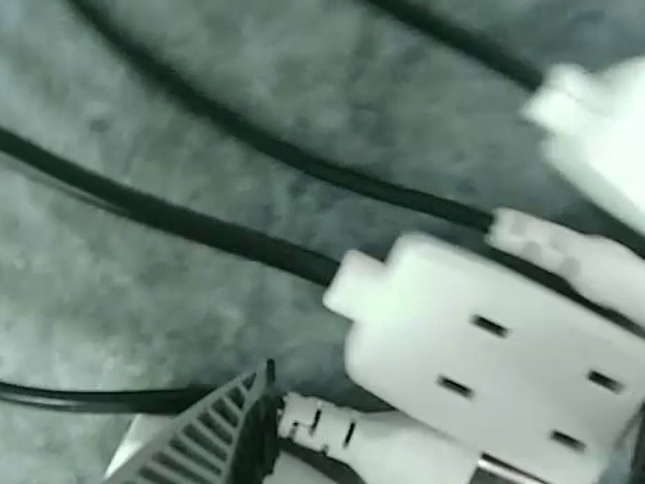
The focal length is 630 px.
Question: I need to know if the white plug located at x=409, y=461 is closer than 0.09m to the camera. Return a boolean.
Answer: False

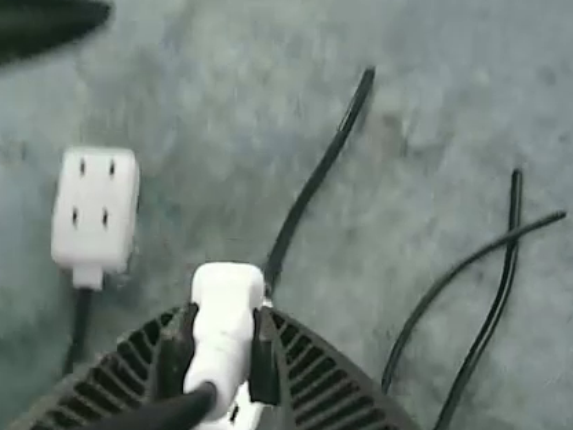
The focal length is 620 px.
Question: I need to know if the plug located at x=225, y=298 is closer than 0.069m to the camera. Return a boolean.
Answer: False

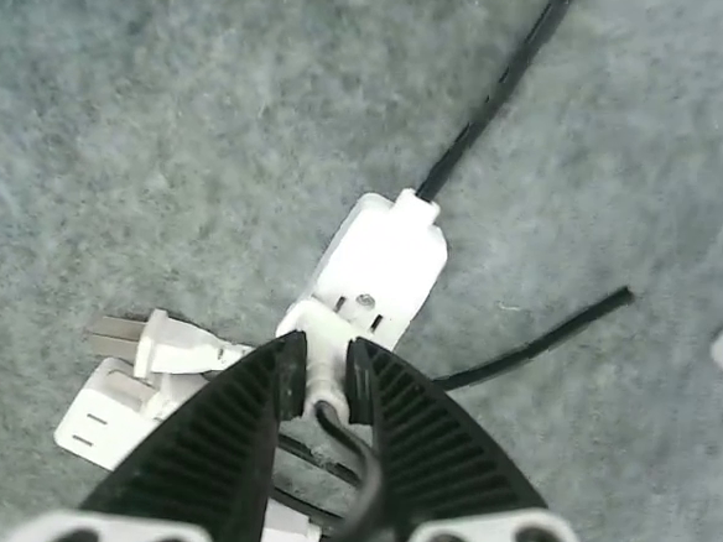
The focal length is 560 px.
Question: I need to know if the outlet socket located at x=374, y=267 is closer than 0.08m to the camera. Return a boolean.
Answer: False

